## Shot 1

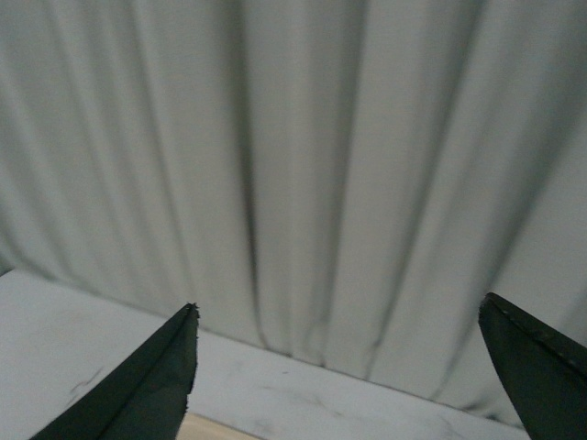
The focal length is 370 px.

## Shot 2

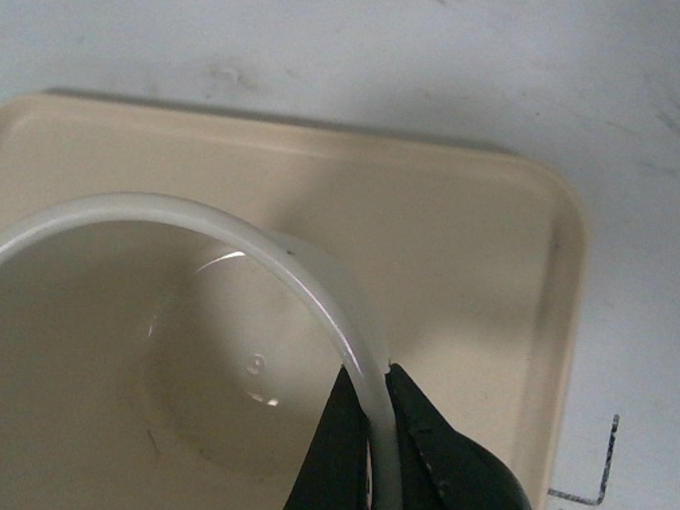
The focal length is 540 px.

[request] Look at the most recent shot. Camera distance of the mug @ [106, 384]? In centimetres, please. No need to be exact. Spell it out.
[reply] Fifteen centimetres
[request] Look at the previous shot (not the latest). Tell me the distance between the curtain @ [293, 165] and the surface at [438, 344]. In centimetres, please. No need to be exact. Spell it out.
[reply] Thirty centimetres
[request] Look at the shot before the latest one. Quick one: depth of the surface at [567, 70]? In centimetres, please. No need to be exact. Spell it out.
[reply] Twenty-seven centimetres
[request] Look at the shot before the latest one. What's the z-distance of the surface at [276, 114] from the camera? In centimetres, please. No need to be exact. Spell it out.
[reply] Thirty-six centimetres
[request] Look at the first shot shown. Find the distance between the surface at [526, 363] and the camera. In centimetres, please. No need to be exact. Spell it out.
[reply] Eight centimetres
